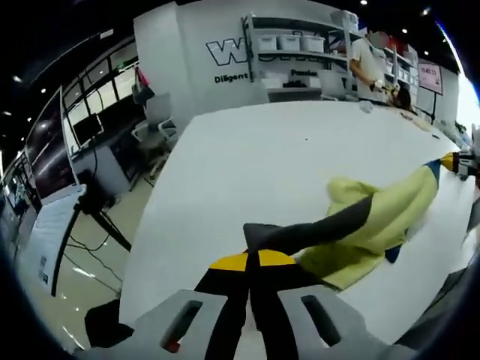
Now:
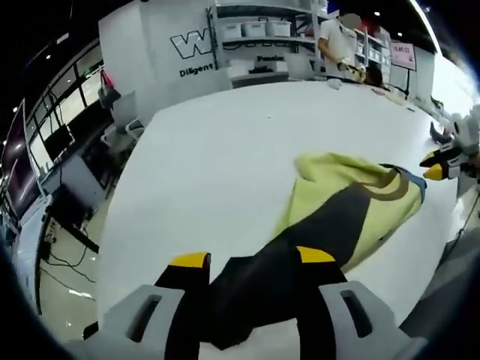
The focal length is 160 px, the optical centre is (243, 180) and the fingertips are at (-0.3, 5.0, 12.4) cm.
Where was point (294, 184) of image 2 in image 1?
[327, 210]
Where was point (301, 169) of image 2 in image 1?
[334, 196]
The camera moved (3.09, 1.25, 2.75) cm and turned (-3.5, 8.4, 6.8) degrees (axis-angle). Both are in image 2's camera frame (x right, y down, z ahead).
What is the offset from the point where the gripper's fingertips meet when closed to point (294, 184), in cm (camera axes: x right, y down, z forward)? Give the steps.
Same point in image 1: (327, 210)
Lens distortion: too large to triangulate
Depth ≈ 23.9 cm
Right of the camera ≈ 7.9 cm
Down from the camera ≈ 0.7 cm
Offset = (right, down, depth) − fingertips = (7.9, 0.7, 23.9) − (-0.3, 5.0, 12.4) = (8.2, -4.3, 11.5) cm
Between the fingers? no
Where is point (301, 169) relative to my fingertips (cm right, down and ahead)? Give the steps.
Same point in image 1: (334, 196)
Lens distortion: too large to triangulate
Depth ≈ 27.5 cm
Right of the camera ≈ 10.5 cm
Down from the camera ≈ -1.9 cm
Offset = (right, down, depth) − fingertips = (10.5, -1.9, 27.5) − (-0.3, 5.0, 12.4) = (10.8, -6.9, 15.1) cm
Between the fingers? no
